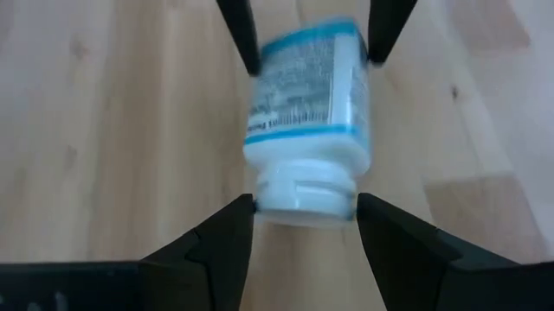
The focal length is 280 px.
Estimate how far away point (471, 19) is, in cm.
17.6
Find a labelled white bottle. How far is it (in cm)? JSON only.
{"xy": [306, 142], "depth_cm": 10.1}
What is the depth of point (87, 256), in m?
0.14
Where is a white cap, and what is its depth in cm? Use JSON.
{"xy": [306, 187], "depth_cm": 9.7}
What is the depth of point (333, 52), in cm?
11.1
